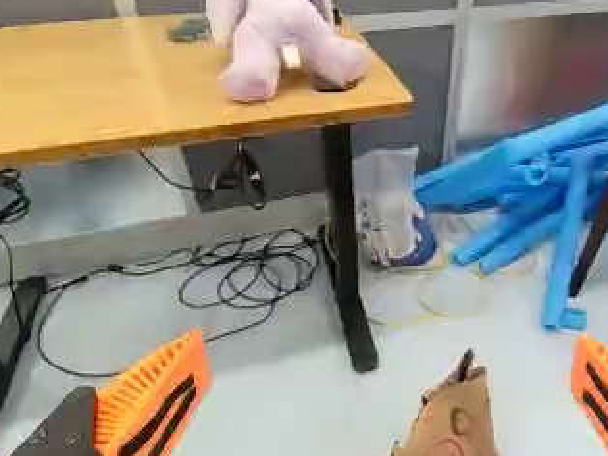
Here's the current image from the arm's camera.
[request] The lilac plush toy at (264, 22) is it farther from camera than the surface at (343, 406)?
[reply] No.
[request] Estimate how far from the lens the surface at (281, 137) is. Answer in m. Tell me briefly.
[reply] Roughly 1.42 metres from the viewpoint.
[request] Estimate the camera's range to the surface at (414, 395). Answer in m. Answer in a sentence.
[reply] The surface at (414, 395) sits about 1.07 metres away.
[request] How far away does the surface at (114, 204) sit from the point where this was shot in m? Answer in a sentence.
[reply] It's roughly 1.50 metres from the lens.
